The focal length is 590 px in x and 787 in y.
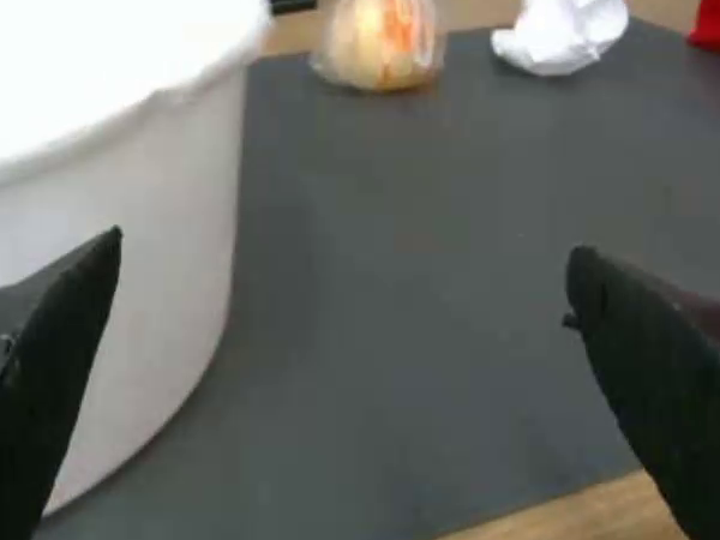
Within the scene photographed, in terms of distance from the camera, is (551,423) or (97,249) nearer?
(97,249)

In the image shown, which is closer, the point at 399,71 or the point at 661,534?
the point at 661,534

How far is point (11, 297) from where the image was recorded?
0.091 metres

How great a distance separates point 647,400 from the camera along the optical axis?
0.349ft

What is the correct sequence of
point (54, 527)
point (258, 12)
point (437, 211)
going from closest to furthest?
point (54, 527) < point (258, 12) < point (437, 211)

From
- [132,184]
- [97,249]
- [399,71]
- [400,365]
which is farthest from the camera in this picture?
[399,71]

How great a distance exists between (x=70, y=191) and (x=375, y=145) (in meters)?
0.248

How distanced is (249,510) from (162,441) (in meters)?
0.038

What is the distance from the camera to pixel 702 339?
9.4 cm

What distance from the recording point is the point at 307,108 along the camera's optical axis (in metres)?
0.401

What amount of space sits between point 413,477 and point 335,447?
0.026 m

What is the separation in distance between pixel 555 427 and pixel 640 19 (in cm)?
47.2

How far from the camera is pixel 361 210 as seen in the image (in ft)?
0.980

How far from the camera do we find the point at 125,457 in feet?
0.564

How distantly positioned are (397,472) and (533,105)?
0.277 metres

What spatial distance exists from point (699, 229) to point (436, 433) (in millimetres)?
170

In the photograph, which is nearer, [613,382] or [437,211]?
[613,382]

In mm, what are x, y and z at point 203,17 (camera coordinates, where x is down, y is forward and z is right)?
(-79, 236, -65)

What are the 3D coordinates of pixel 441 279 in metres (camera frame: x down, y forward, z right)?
(0.003, 0.256, 0.034)

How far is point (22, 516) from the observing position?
84 mm

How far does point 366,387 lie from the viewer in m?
0.208

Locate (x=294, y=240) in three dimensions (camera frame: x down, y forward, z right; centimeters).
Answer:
(-1.1, 27.7, -3.2)

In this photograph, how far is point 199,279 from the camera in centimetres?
17.9
